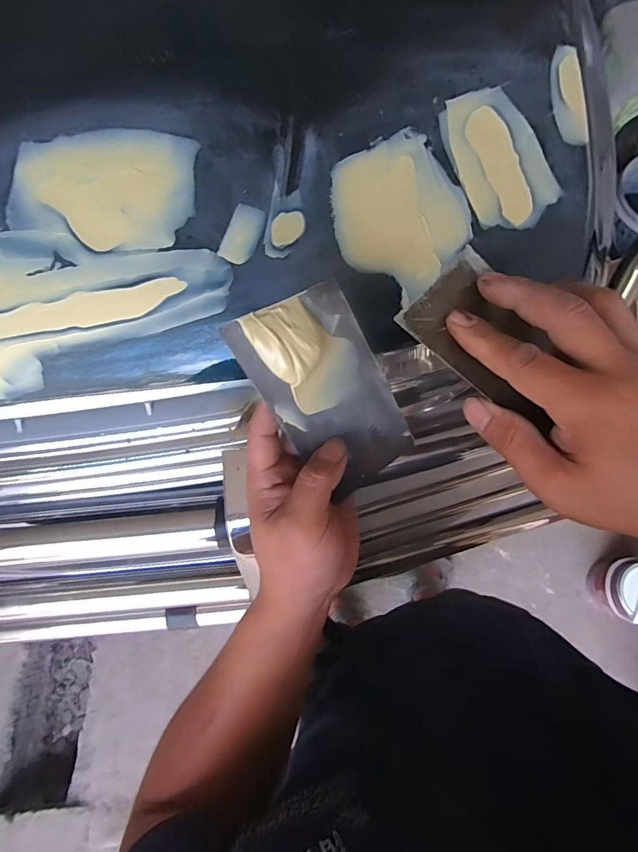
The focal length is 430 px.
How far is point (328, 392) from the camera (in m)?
0.26
